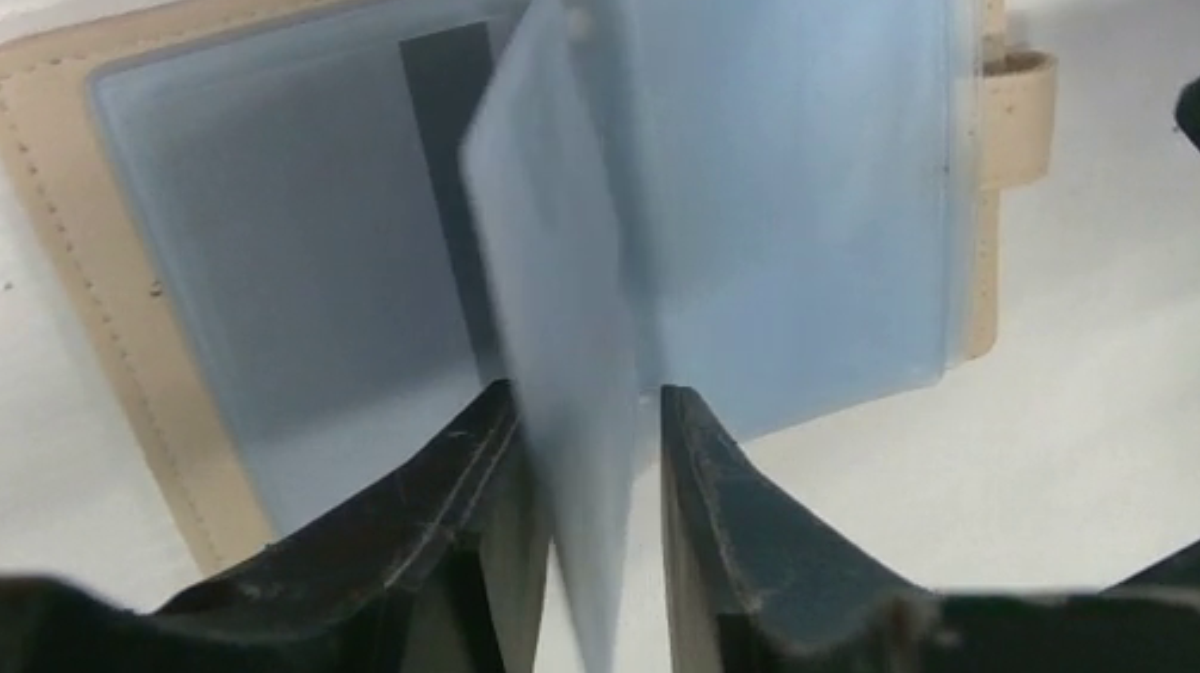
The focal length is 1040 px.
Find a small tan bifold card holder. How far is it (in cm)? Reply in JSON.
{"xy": [244, 158], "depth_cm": 14.9}
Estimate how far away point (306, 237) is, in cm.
15.7
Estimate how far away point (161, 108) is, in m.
0.142
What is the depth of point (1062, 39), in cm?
19.8
